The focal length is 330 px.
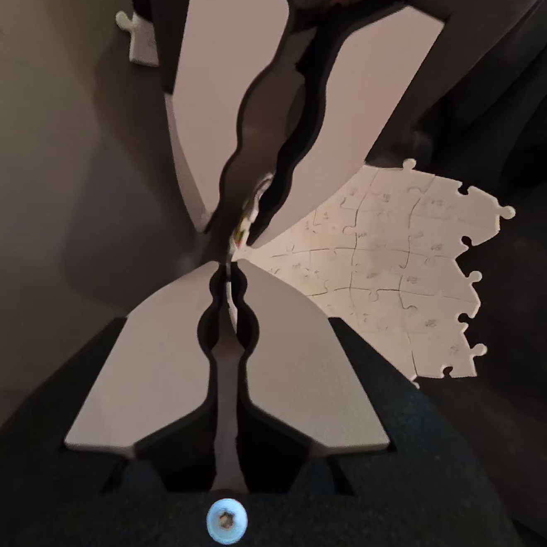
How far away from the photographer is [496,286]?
0.31m

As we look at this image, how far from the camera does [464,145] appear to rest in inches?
13.26

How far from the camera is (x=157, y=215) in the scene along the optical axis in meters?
0.14

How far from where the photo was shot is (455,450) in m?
0.07

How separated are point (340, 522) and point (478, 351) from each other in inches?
5.97

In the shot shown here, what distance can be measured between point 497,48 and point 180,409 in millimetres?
347

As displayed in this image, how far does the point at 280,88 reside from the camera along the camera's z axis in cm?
20.2

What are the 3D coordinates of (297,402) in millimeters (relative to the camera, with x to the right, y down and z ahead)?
(4, 28, 71)

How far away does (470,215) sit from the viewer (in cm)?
18.0

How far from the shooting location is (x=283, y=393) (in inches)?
2.86

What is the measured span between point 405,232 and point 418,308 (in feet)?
0.14

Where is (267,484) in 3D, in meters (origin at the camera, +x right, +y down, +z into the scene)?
(-0.005, 0.121, 0.186)

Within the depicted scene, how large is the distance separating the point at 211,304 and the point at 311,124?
6.8 centimetres

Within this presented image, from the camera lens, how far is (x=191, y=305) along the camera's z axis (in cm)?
9.7

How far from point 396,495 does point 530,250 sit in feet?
1.02

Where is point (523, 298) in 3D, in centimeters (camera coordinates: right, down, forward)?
(19.5, 2.2, 29.5)

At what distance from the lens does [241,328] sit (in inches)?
4.08
